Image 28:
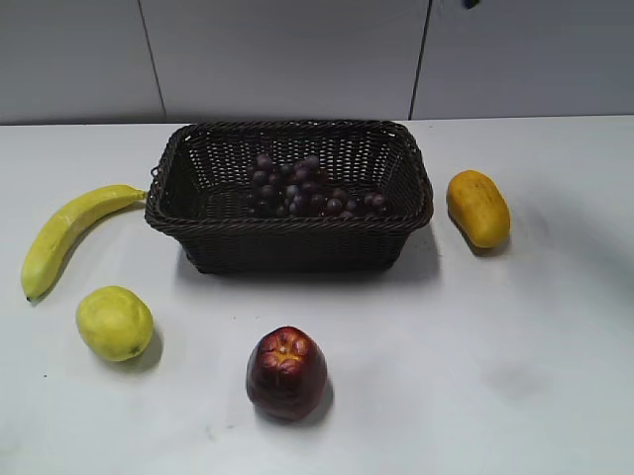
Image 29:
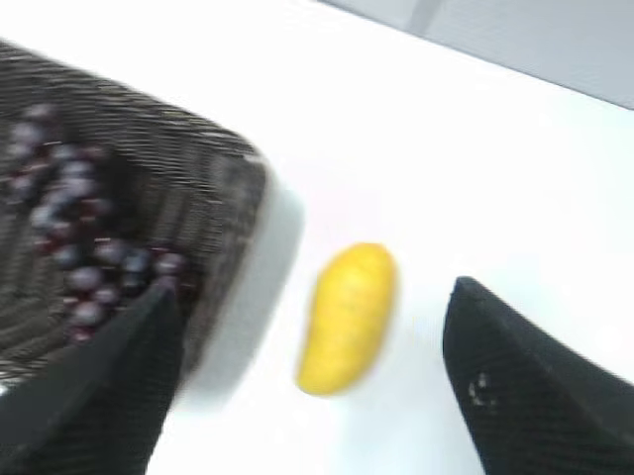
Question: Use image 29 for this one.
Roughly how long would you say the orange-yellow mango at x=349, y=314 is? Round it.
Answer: 4 inches.

